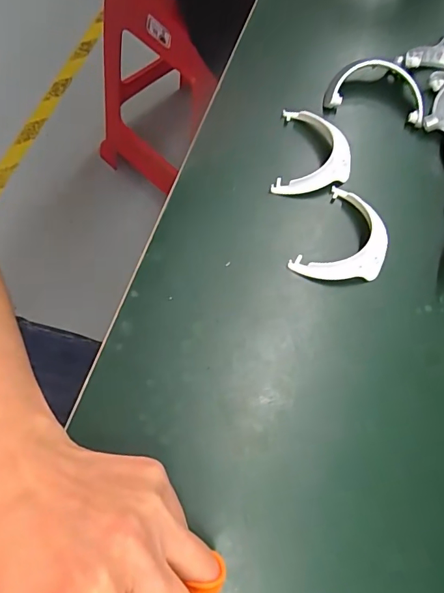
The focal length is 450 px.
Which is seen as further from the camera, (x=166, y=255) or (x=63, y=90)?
(x=63, y=90)

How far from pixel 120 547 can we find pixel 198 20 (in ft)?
2.536

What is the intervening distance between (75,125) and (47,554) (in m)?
1.190

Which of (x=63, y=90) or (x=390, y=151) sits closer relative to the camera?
(x=390, y=151)

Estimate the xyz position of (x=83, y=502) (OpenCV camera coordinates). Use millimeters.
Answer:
(-54, 80, 177)

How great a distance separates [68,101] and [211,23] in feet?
2.031

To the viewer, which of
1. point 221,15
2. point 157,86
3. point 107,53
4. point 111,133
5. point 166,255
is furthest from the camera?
point 157,86

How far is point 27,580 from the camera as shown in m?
0.158

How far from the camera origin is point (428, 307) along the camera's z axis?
0.282m

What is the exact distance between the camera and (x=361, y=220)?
30.7 cm

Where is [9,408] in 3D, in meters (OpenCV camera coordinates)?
(-0.098, 0.052, 0.209)

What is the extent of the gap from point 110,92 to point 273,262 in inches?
33.74

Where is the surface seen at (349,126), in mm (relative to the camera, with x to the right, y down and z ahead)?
(94, -125, 333)

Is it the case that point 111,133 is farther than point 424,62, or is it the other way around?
point 111,133

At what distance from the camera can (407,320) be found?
11.01 inches

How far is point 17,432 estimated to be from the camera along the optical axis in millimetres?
200

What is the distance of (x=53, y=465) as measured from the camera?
19.1 cm

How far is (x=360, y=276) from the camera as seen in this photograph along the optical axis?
27.7 centimetres

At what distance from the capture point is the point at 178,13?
0.734m

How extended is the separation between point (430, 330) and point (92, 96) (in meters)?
1.154

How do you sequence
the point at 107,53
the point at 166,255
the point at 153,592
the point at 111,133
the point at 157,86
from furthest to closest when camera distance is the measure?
the point at 157,86
the point at 111,133
the point at 107,53
the point at 166,255
the point at 153,592

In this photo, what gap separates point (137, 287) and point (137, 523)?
131 millimetres

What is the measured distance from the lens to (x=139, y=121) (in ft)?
4.263
